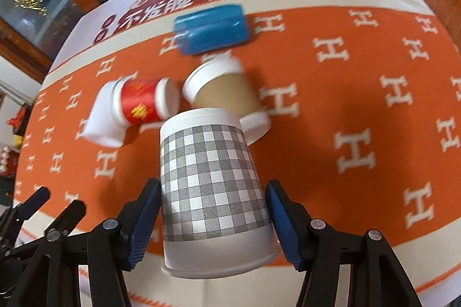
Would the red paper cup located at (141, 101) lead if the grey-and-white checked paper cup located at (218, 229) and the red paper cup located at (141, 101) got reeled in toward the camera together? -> no
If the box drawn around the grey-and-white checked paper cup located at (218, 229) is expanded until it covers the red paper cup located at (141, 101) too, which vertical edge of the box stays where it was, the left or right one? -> right
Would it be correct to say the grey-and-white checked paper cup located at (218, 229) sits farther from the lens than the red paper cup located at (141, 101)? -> no
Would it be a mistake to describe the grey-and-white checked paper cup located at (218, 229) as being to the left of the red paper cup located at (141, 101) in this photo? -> yes
